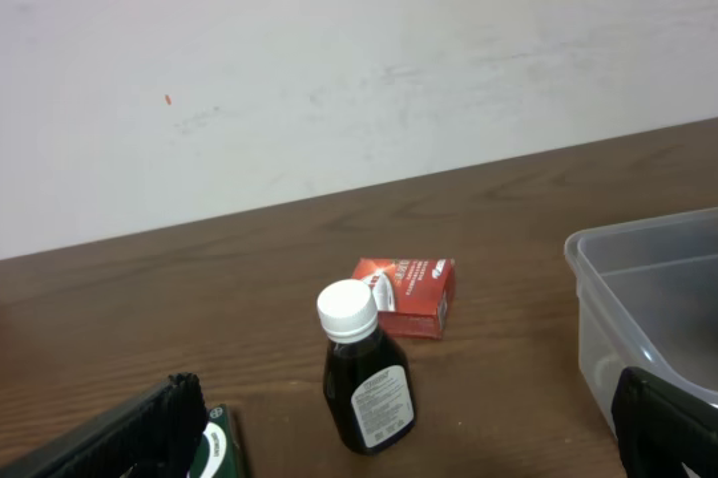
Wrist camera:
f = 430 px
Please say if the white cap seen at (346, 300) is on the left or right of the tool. left
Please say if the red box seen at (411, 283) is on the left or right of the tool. right
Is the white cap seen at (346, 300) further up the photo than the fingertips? yes
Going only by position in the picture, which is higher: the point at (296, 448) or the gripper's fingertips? the gripper's fingertips
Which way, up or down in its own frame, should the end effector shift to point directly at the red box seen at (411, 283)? down
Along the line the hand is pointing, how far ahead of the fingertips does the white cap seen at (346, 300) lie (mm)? 114mm
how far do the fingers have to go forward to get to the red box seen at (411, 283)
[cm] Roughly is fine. 23cm
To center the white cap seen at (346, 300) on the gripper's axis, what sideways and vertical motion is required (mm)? left: 26mm, down: 53mm
